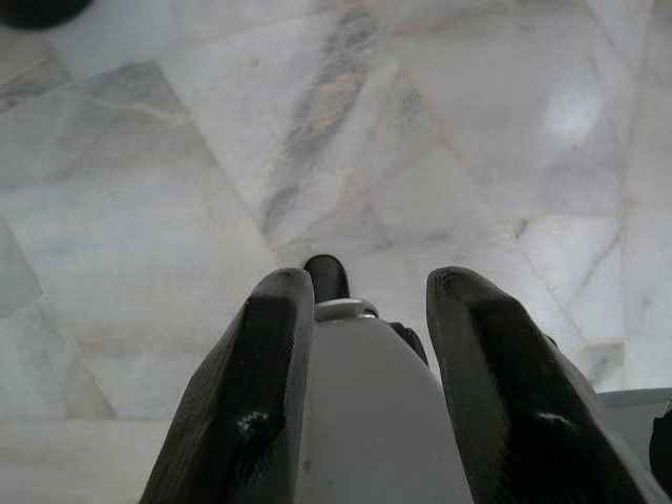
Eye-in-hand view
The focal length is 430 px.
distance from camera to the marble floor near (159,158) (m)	0.648
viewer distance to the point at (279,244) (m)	0.645
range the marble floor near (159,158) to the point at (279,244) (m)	0.227
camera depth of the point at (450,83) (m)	0.662
